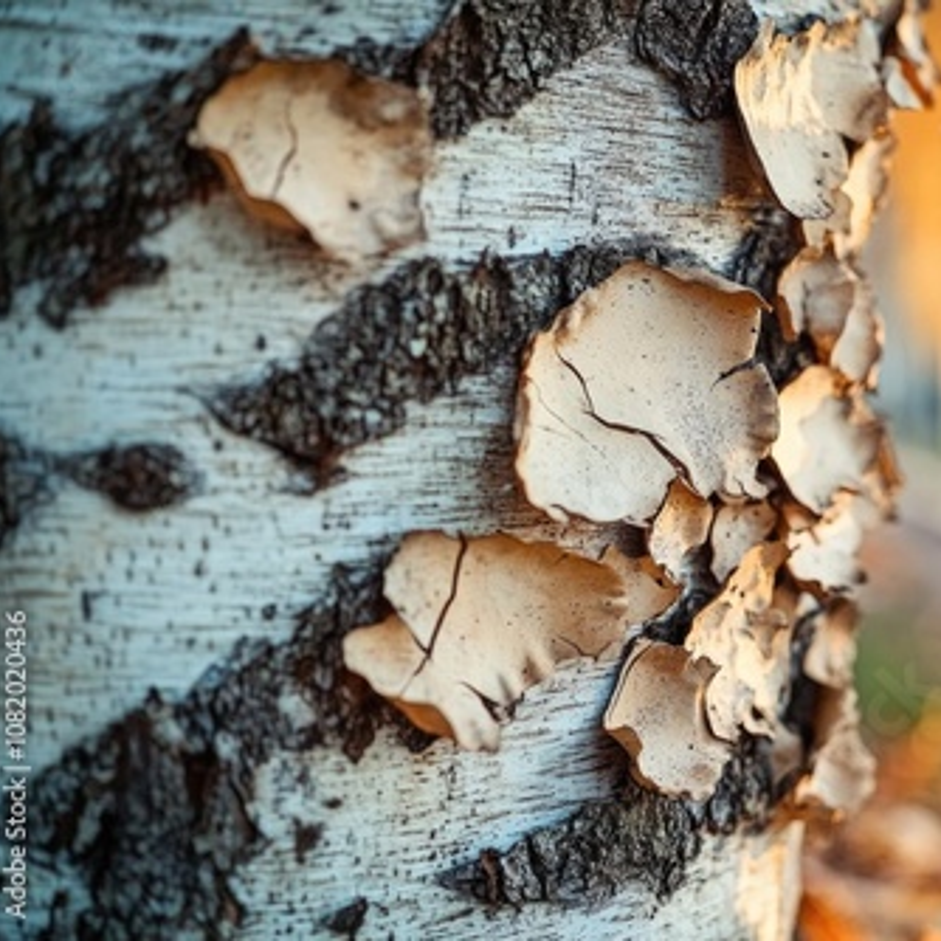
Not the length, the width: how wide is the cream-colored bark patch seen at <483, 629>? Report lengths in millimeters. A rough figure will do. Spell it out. sixty millimetres
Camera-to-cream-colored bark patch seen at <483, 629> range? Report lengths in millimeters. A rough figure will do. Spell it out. four hundred twenty millimetres
